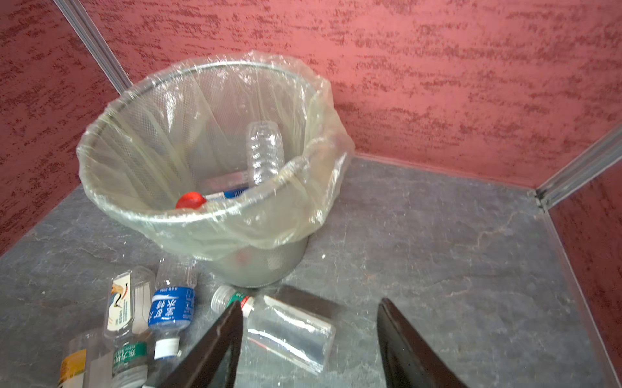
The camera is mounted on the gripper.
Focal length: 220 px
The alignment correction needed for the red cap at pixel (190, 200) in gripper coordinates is 12 centimeters to the left and 3 centimeters down.
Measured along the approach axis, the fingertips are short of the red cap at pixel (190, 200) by 14 centimeters.
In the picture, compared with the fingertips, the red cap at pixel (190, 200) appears higher.
